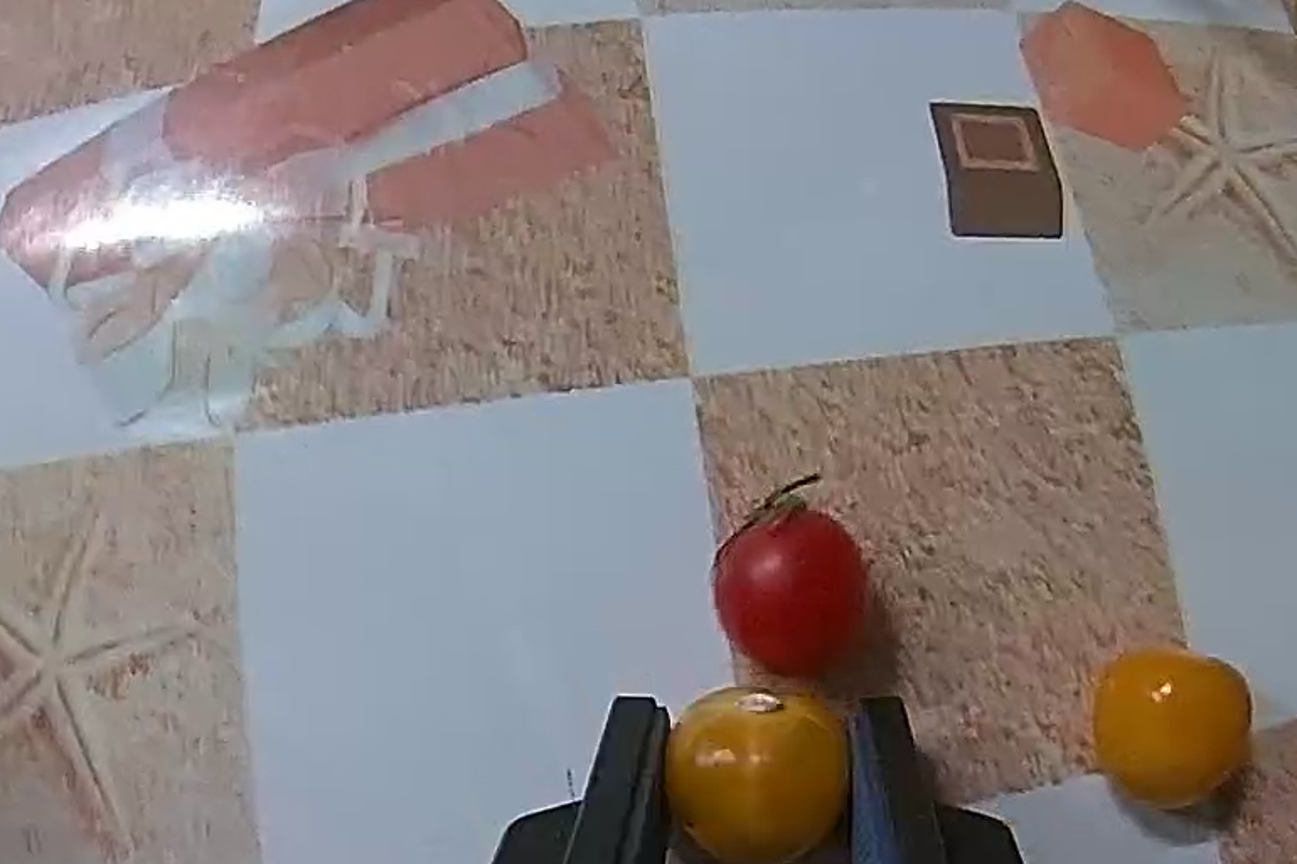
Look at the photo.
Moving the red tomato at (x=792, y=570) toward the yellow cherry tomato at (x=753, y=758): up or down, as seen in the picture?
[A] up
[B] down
B
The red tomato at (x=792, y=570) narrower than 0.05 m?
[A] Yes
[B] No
A
